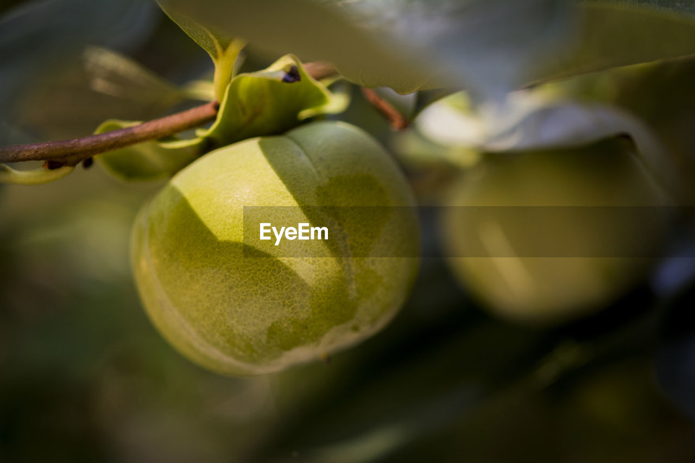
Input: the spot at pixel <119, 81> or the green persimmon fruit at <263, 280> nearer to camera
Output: the green persimmon fruit at <263, 280>
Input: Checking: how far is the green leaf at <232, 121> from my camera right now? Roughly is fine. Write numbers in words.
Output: seventeen centimetres
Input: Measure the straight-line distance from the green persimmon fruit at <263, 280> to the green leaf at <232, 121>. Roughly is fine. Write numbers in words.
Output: four centimetres
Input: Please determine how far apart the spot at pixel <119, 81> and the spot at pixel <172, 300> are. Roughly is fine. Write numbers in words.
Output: nine centimetres
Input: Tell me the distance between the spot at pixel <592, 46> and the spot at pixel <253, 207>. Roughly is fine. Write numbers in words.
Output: eight centimetres
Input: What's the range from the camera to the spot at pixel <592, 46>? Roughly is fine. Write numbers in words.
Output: sixteen centimetres
